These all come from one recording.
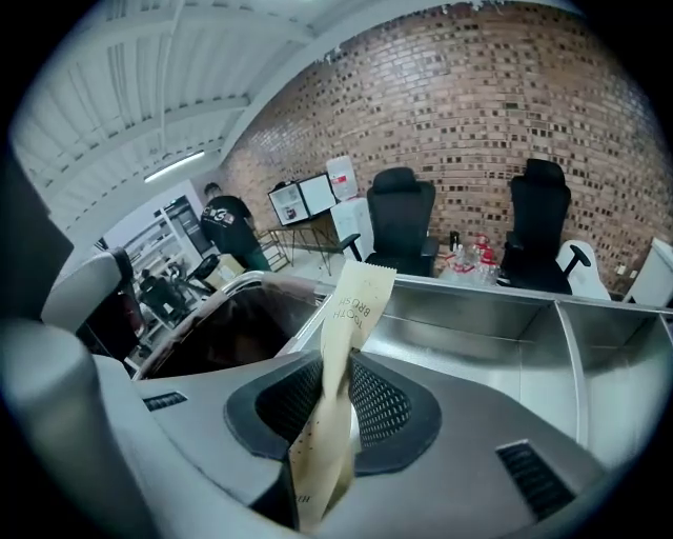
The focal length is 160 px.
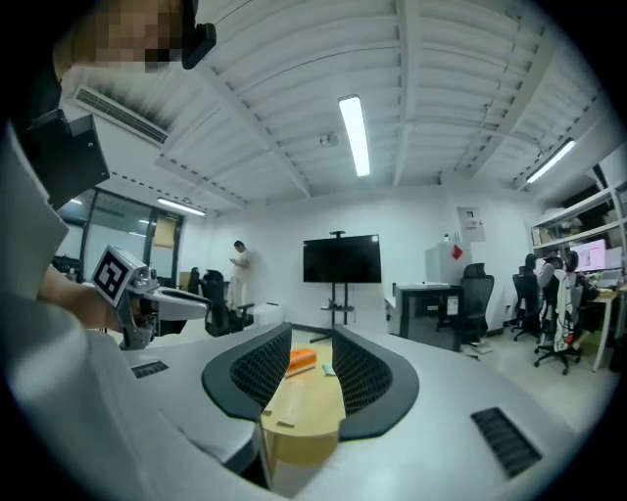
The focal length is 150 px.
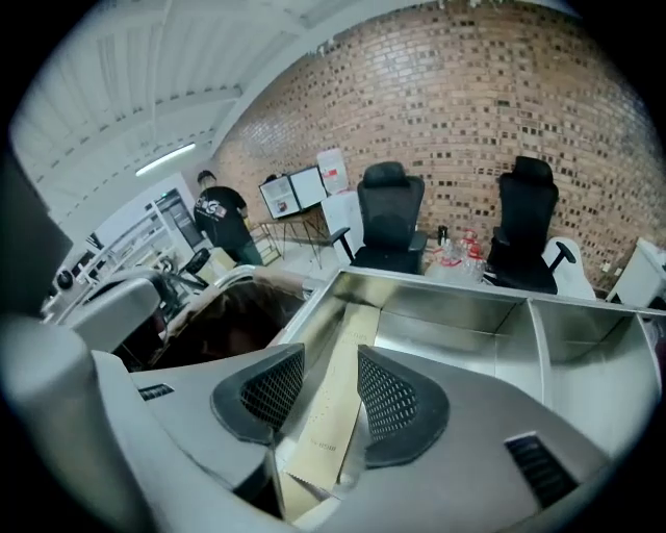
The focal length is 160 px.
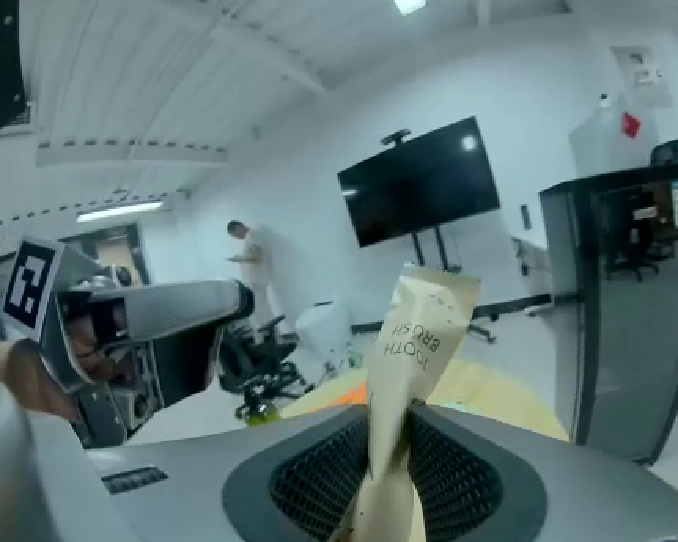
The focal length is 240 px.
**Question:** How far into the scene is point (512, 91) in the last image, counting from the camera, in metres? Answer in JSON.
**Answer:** {"result_m": 2.38}

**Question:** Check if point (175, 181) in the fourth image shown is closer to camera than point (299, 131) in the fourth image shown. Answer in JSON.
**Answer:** {"result": false}

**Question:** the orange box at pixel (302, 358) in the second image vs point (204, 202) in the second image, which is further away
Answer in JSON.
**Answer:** {"result": "point (204, 202) in the second image"}

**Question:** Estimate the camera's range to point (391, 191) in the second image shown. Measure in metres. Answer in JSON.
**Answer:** {"result_m": 3.93}

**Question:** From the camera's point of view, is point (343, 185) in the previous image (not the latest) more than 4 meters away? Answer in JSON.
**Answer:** {"result": false}

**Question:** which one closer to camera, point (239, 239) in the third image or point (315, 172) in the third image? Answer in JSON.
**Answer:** {"result": "point (239, 239) in the third image"}

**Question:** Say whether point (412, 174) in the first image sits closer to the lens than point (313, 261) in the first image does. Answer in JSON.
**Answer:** {"result": true}

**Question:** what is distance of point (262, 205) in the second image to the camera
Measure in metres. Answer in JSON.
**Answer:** {"result_m": 5.53}

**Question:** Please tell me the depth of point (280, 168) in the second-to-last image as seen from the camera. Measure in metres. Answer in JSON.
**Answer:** {"result_m": 2.83}

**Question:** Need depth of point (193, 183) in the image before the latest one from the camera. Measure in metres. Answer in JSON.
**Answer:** {"result_m": 4.12}

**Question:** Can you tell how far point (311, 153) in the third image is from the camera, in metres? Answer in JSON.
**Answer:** {"result_m": 2.27}

